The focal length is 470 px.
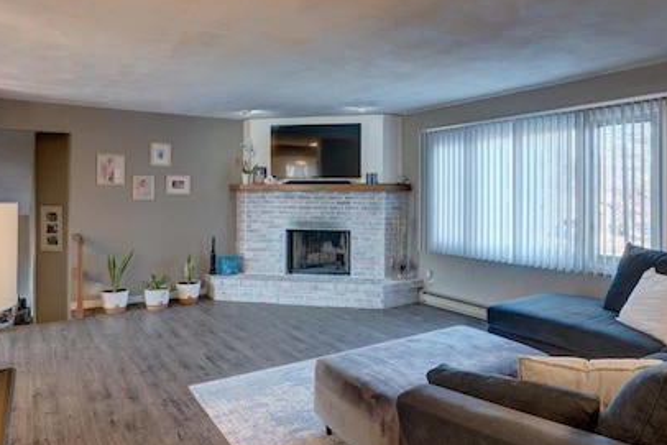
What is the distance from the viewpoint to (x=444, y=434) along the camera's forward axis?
60.5 inches

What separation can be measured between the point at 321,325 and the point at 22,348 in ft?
8.65

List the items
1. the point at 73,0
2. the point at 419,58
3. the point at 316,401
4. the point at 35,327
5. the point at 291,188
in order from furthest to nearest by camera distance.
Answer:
the point at 291,188, the point at 35,327, the point at 419,58, the point at 316,401, the point at 73,0

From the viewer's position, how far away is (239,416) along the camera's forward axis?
115 inches

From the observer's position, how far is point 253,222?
620 cm

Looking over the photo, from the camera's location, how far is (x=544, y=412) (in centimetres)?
141

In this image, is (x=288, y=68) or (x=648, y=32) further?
(x=288, y=68)

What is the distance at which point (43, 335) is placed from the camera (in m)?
4.50

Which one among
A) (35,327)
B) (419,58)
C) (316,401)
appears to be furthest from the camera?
(35,327)

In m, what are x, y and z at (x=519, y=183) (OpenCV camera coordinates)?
(1.82, -0.40, 4.59)

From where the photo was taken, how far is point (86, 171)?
535 cm

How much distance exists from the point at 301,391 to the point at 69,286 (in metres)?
3.57

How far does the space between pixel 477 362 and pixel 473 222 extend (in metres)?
2.73

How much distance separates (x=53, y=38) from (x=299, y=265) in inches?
158

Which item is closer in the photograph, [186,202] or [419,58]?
[419,58]

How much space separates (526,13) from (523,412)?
2.01m

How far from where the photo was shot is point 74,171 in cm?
529

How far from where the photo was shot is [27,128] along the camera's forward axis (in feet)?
16.3

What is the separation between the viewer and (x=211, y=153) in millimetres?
6173

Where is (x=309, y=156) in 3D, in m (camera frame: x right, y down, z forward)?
(-0.31, -0.86, 6.01)

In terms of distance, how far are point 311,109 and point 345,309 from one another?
2380 millimetres

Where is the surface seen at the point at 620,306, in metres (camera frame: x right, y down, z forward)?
(2.03, 0.58, 3.40)

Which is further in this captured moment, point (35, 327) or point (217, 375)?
point (35, 327)
